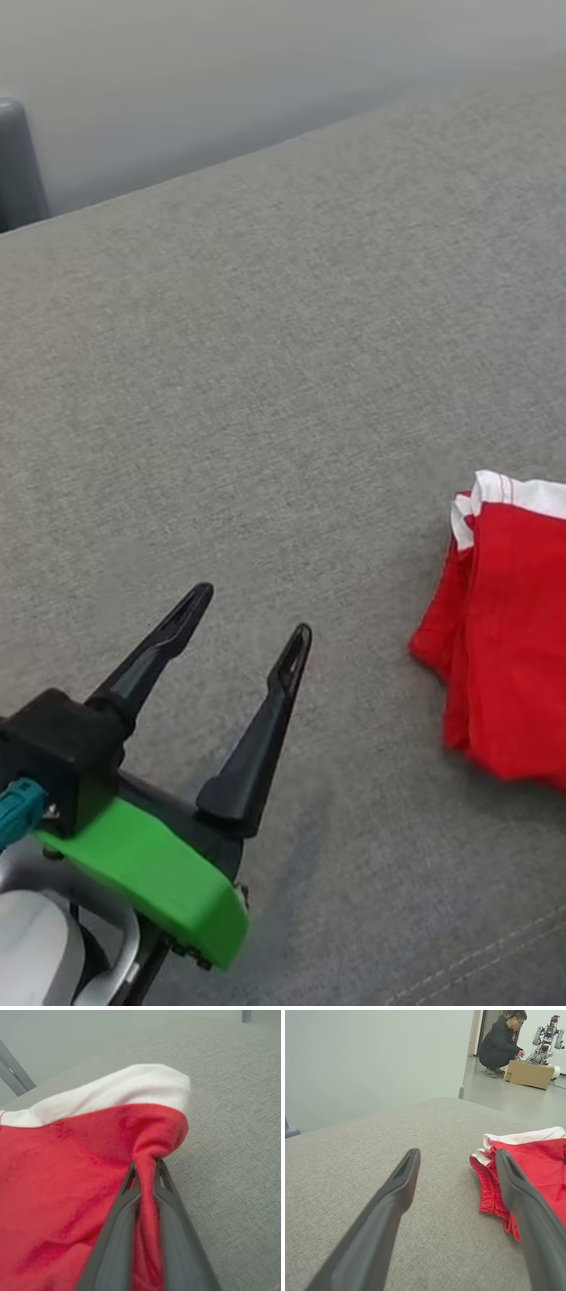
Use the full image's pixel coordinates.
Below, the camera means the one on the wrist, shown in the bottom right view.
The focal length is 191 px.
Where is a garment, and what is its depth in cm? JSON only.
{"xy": [553, 1182], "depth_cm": 24.0}
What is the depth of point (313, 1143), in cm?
31.6
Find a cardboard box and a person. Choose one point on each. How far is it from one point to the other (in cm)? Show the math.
Cardboard box: pixel (528, 1074), depth ≈ 258.5 cm
Person: pixel (501, 1043), depth ≈ 263.9 cm
Offset in the image plane ≈ 58.5 cm
Depth offset = 263.9 - 258.5 = 5.4 cm
Distance = √(offset in the image plane² + depth offset²) = √(58.5² + 5.4²) = 58.7 cm
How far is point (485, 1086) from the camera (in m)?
2.38
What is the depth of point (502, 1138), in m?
0.27
